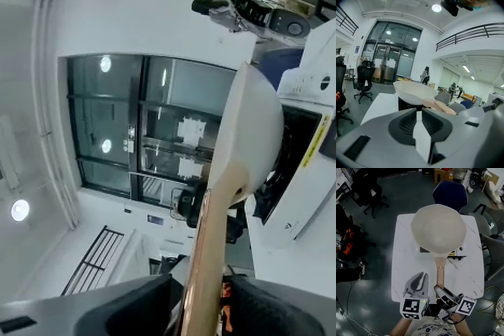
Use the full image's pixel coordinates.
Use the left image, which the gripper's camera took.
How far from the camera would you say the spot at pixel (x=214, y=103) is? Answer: Looks like 292 cm.
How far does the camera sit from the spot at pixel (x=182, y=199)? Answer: Estimated at 163 cm.
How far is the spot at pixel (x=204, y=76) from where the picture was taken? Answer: I'd estimate 275 cm.
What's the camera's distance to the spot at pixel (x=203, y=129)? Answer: That's 320 cm.
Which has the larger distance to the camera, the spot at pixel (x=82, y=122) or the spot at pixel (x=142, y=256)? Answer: It's the spot at pixel (x=142, y=256).
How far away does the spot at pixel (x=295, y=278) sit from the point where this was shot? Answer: 19 cm.
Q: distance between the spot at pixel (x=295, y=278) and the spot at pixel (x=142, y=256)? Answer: Close to 554 cm.
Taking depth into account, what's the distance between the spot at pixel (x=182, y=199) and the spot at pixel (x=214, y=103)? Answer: About 212 cm.
